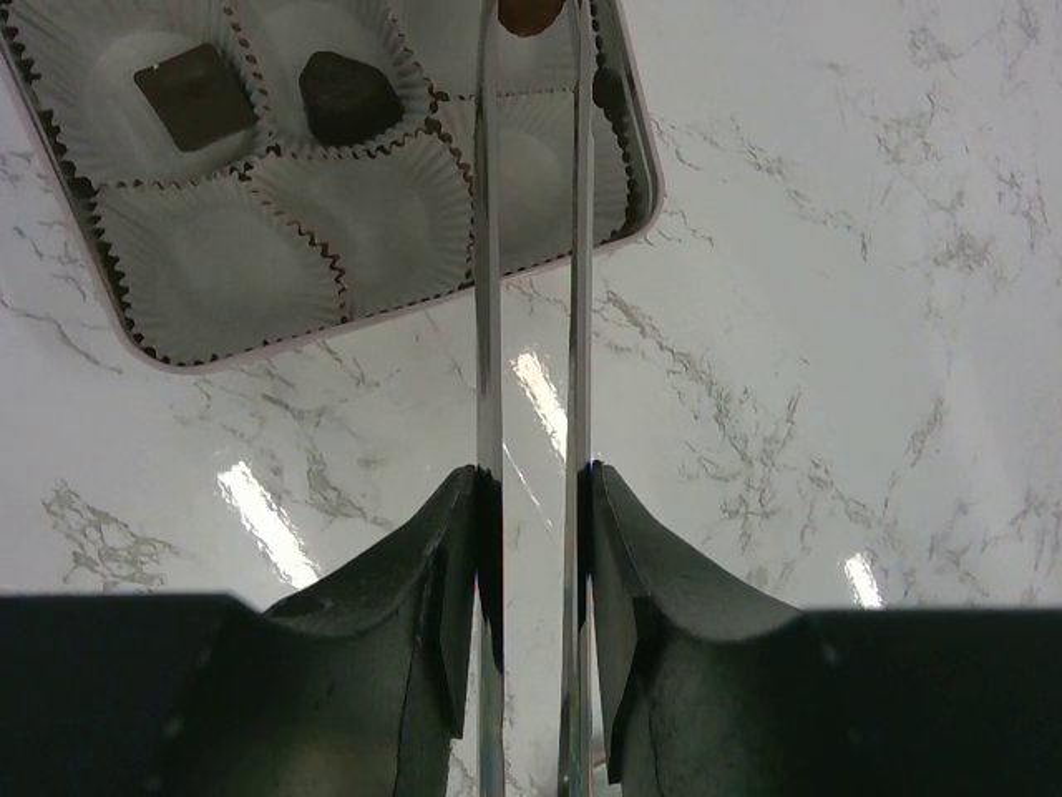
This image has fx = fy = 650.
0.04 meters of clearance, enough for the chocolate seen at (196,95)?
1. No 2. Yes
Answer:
2
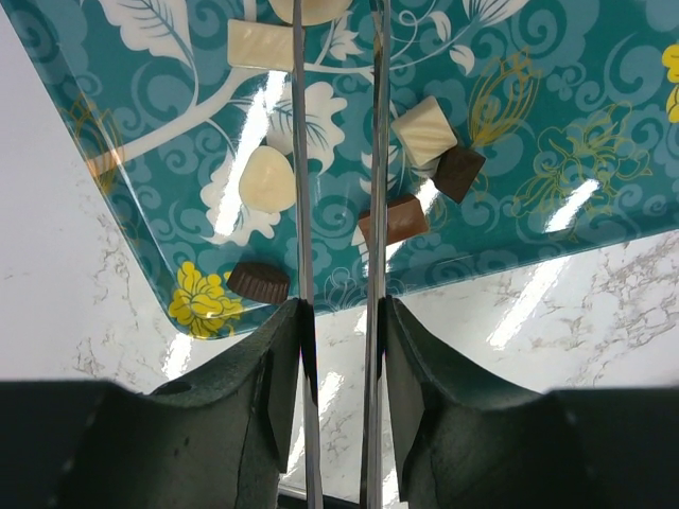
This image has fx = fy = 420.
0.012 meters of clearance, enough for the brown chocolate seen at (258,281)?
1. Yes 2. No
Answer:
2
